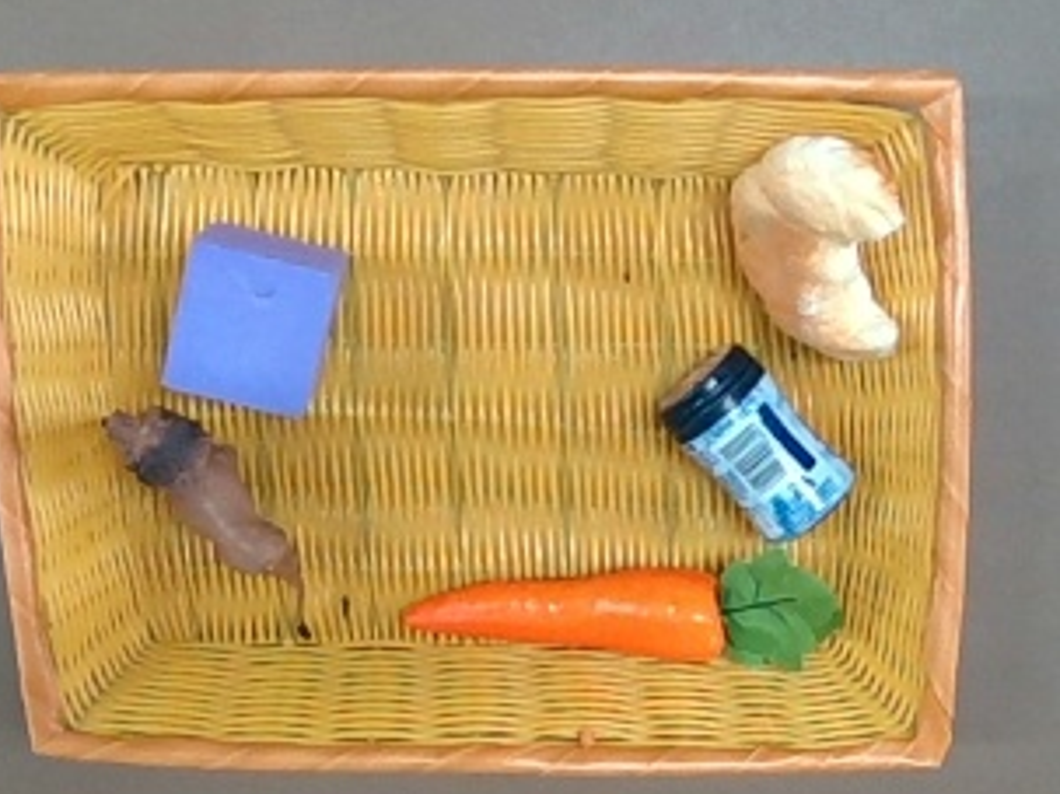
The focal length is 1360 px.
Input: At the same range, which of the yellow wicker tray at (533, 229) or the purple block at (253, 309) would return fewer points to a depth camera?
Output: The purple block
Input: If you wanted to hide one of these under the other, which would go underneath, the yellow wicker tray at (533, 229) or the purple block at (253, 309)?
Output: The purple block
